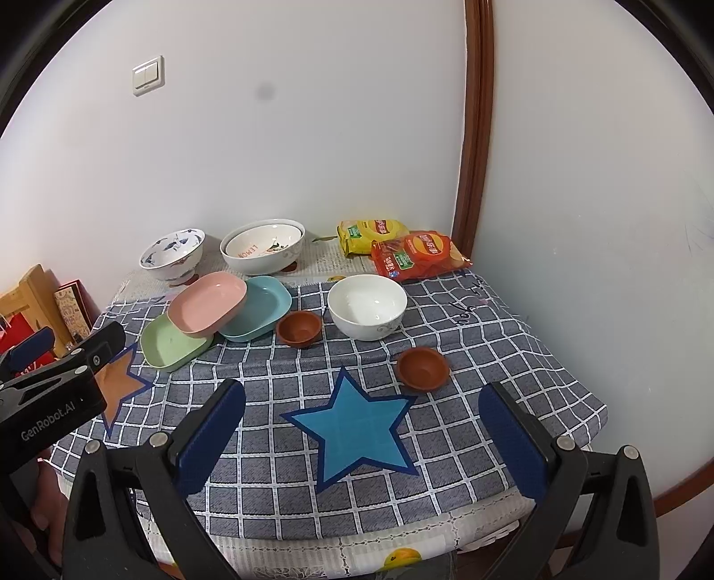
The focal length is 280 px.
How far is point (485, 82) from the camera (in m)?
0.465
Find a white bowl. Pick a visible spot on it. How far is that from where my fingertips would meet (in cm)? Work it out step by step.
Where the fingertips would meet: at (364, 380), depth: about 12.9 cm
White bowl: at (367, 305), depth: about 46.8 cm
Forward = object depth - fingertip depth = 46.8 - 12.9 = 33.9 cm
Right of the fingertips: about 0.7 cm
Down from the fingertips: about -3.5 cm
Total distance = sqrt(forward^2 + right^2 + down^2) = sqrt(33.9^2 + 0.7^2 + (-3.5)^2) = 34.1 cm
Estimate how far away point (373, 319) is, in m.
0.458
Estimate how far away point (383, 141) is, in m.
0.596
